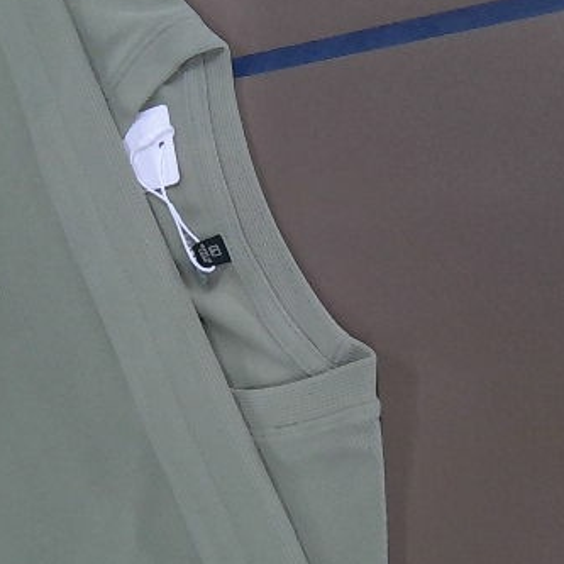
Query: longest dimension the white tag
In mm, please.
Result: 37 mm.
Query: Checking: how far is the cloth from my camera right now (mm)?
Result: 380 mm.
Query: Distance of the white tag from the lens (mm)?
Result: 375 mm.
